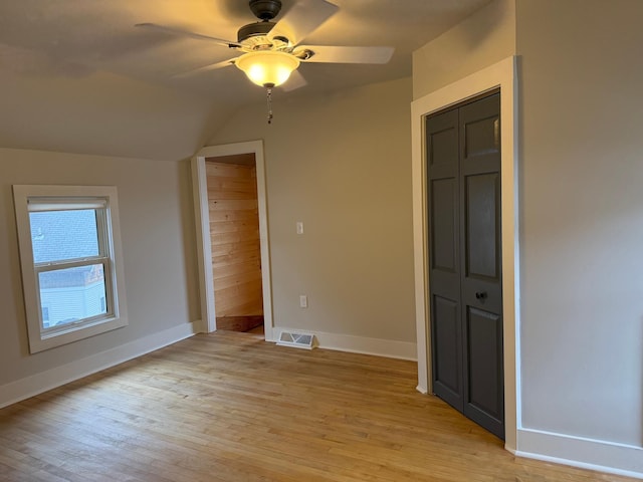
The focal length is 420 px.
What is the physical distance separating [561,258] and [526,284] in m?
0.21

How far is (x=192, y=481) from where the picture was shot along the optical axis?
211 centimetres

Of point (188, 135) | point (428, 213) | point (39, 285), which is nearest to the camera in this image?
point (428, 213)

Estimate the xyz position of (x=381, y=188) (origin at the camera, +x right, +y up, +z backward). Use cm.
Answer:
(52, 46, -361)

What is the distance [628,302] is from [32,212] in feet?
13.0

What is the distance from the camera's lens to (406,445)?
7.70 ft

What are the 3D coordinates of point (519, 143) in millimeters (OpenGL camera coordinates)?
(998, 493, -2104)

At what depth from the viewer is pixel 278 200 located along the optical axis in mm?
4133

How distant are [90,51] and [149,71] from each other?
47cm

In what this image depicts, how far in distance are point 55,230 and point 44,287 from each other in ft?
1.56

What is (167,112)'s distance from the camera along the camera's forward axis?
368 centimetres

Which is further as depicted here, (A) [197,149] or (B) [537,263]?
(A) [197,149]

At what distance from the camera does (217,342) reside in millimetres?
4336

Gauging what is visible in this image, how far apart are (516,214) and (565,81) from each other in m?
0.66

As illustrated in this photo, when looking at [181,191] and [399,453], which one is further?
[181,191]

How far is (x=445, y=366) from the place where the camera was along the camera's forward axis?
9.16ft

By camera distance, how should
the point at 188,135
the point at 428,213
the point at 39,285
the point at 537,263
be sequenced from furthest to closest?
the point at 188,135
the point at 39,285
the point at 428,213
the point at 537,263

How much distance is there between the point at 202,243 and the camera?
4617 millimetres

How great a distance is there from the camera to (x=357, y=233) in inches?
148

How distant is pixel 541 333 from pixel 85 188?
3.58m

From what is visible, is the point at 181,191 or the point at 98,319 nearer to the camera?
the point at 98,319

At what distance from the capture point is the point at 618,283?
6.42 feet

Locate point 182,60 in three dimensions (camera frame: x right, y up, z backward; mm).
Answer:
(-920, 1192, -2766)
